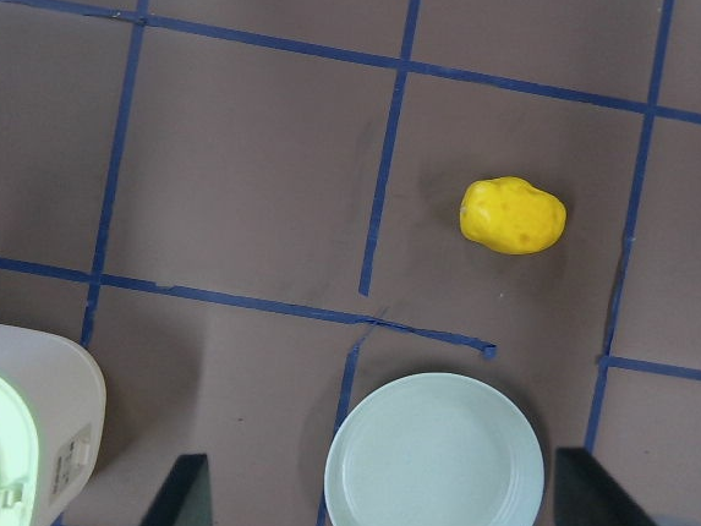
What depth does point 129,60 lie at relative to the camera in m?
0.509

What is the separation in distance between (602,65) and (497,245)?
20.5 cm

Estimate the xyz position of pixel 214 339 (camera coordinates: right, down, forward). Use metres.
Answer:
(-0.126, 0.071, 0.524)

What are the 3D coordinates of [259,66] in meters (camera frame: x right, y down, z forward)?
(-0.083, -0.180, 0.514)

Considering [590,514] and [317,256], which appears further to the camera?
[317,256]

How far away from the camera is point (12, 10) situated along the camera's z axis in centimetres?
50.2

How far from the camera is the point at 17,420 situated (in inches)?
14.16

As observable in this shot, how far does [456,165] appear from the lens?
1.728ft

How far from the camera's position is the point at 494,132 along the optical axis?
52.7 centimetres

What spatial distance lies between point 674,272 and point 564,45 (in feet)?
0.780

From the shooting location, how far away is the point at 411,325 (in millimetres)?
532

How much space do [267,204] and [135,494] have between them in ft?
0.976

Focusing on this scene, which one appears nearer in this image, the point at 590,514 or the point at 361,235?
the point at 590,514

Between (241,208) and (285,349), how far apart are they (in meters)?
0.137

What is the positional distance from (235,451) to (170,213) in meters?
0.230

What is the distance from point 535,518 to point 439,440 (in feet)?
0.360

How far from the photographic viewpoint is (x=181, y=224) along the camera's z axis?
518 millimetres

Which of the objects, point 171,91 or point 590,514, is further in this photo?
point 171,91

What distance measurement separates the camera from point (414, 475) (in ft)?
1.745

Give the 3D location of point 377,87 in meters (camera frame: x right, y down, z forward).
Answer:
(0.025, -0.162, 0.520)

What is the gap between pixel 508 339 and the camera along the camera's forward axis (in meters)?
0.536
